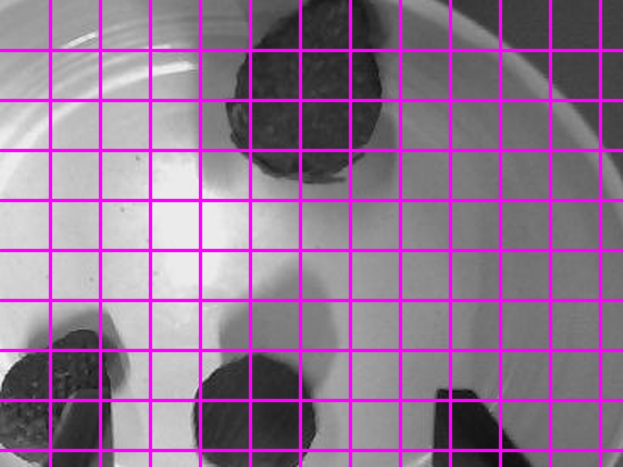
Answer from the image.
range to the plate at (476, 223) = 18.2 centimetres
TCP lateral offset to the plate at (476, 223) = Right by 4.7 centimetres
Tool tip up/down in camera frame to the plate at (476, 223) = Up
